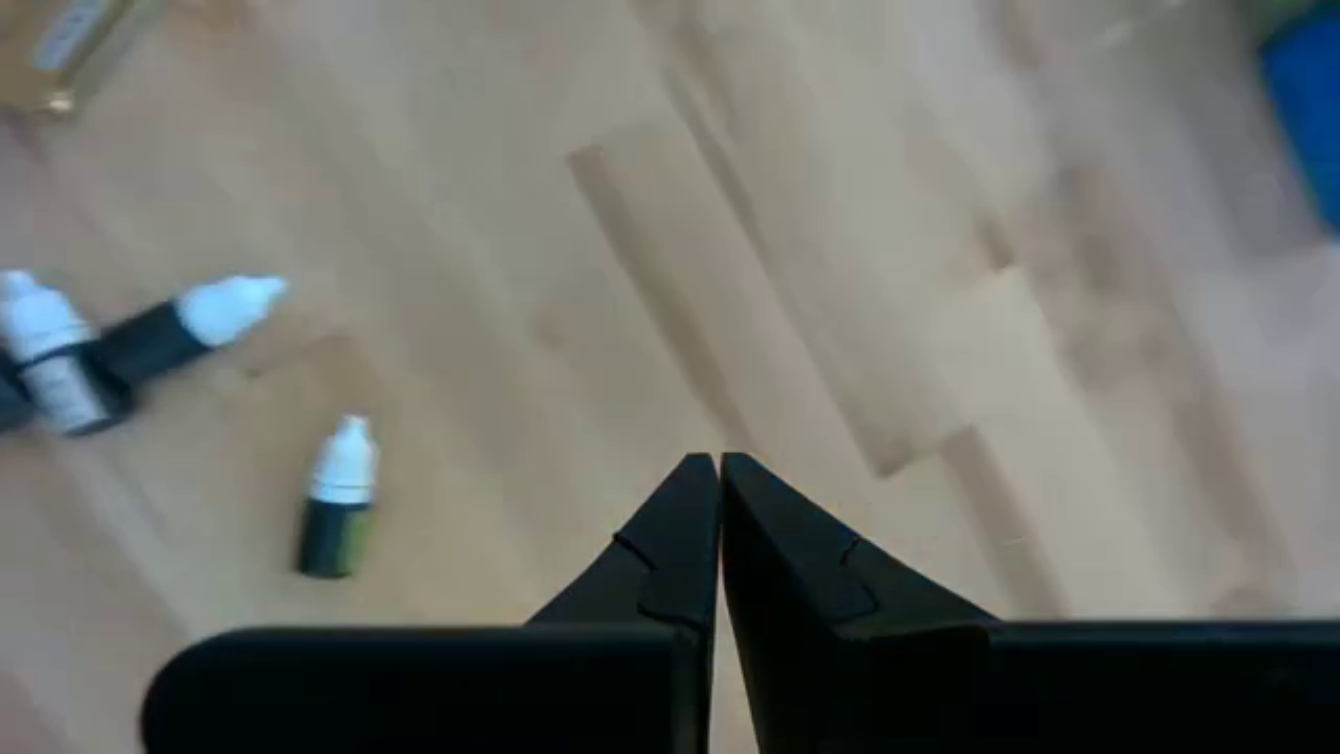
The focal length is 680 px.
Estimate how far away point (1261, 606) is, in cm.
28.7
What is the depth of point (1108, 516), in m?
0.271
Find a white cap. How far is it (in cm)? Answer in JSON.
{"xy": [225, 304], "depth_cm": 19.5}
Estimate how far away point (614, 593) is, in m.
0.063
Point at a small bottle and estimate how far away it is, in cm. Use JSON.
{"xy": [338, 514], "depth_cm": 20.2}
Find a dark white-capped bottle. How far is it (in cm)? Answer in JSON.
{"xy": [151, 344], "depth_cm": 19.1}
